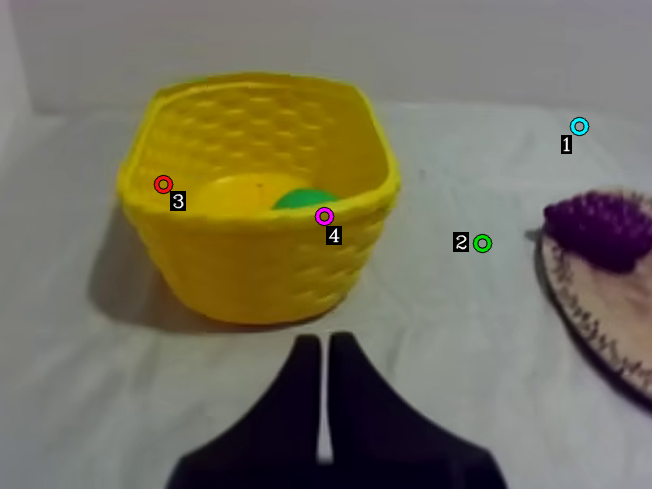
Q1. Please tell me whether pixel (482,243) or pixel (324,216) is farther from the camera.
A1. pixel (482,243)

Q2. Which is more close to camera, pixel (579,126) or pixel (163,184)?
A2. pixel (163,184)

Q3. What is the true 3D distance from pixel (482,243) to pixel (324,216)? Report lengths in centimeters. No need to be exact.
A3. 22

